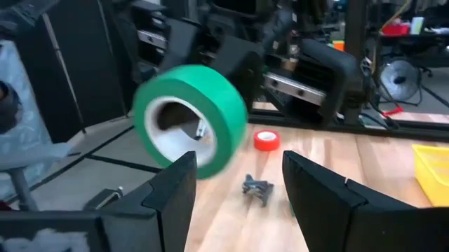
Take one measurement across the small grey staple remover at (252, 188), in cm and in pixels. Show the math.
True size: about 4.9 cm
Edges: (242, 184), (269, 196)
Apparent size = sqrt((269 - 242)^2 + (196 - 184)^2) = 30 px
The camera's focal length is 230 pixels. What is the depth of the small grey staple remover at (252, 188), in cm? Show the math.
Depth = focal length * true size / apparent size = 230 * 4.9 / 30 = 37.6 cm
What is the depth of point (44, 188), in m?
1.810
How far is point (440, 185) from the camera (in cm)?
32.3
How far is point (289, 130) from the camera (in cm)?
61.4
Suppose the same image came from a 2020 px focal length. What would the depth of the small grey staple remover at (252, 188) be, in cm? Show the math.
Depth = focal length * true size / apparent size = 2020 * 4.9 / 30 = 329.9 cm
